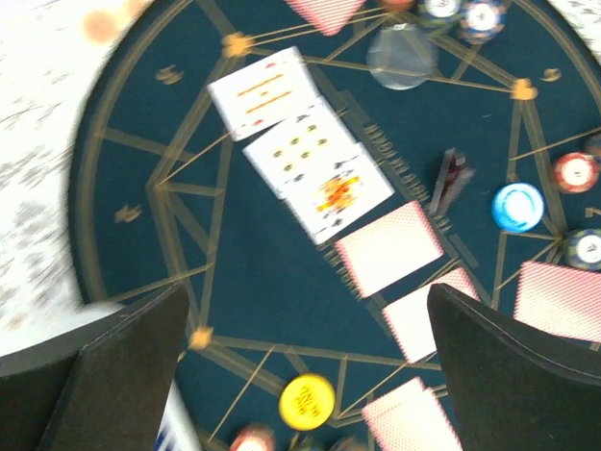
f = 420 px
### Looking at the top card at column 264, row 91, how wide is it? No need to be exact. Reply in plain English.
The width across the top card at column 264, row 91 works out to 64 mm.

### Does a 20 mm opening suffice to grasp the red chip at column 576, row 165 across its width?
No

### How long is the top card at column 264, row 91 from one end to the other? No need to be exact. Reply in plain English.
The longest side of the top card at column 264, row 91 is approximately 97 mm.

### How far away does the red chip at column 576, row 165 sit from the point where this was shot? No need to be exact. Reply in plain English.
Along the camera's viewing axis, the red chip at column 576, row 165 is 413 mm out.

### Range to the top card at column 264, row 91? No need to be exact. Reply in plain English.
Seen from the camera, the top card at column 264, row 91 lies at a depth of 413 mm.

